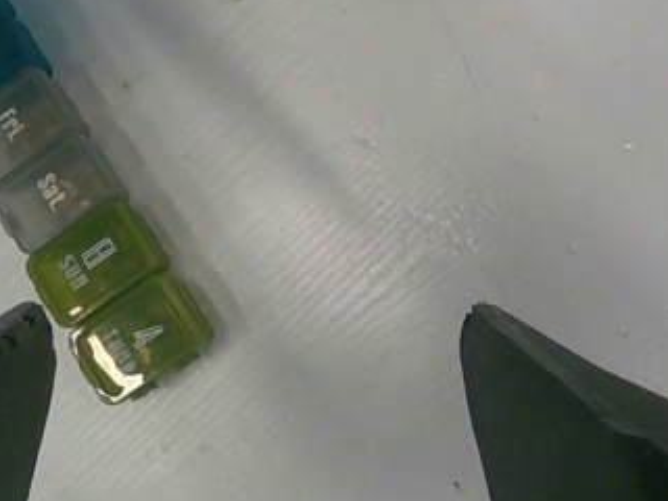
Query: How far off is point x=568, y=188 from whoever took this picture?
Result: The camera is 265 mm from point x=568, y=188.
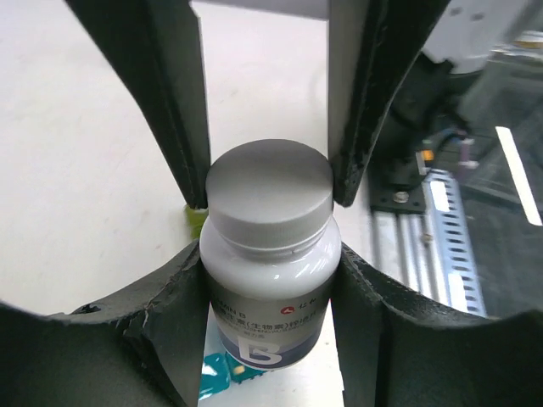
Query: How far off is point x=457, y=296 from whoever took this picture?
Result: The camera is 347 mm from point x=457, y=296.
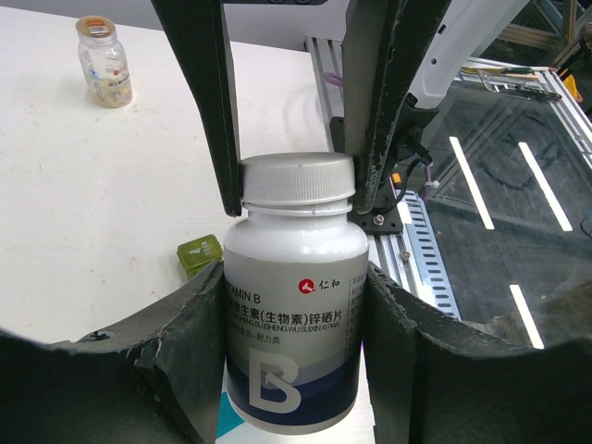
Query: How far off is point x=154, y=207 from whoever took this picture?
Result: The camera is 402 mm from point x=154, y=207.
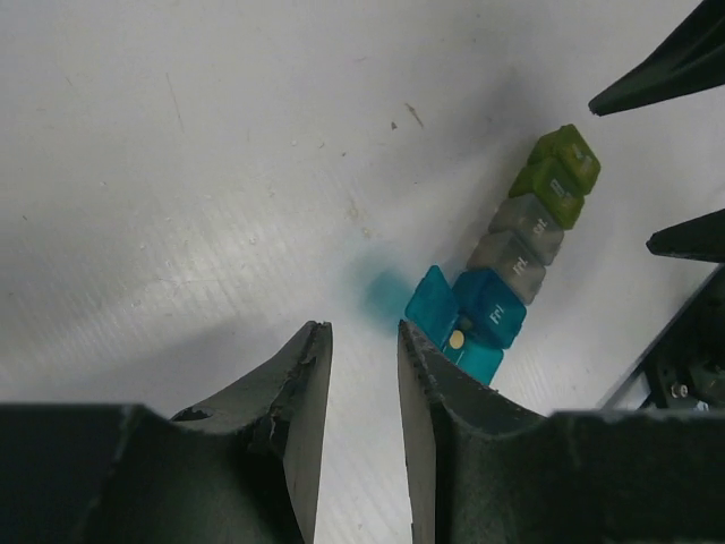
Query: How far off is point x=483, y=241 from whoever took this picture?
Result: The camera is 257 mm from point x=483, y=241.
